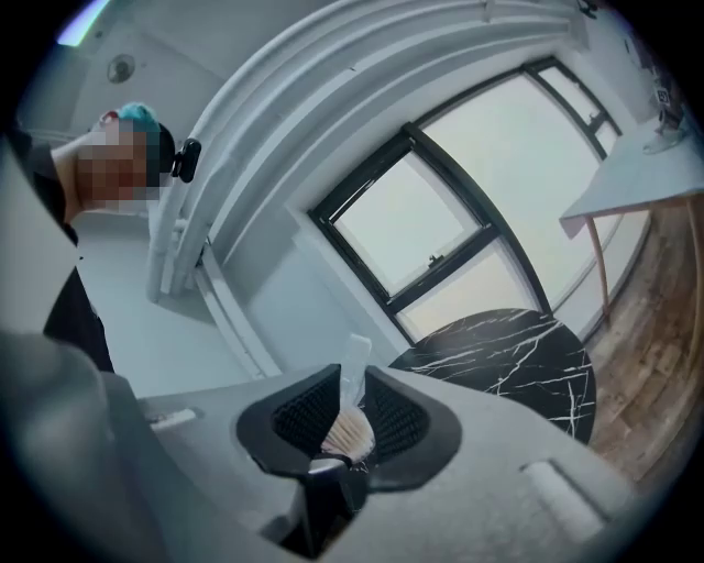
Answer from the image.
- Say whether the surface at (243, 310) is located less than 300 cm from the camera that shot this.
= yes
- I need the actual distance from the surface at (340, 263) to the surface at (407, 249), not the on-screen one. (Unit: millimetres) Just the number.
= 463
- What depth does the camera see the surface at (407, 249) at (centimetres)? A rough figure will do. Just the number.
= 107
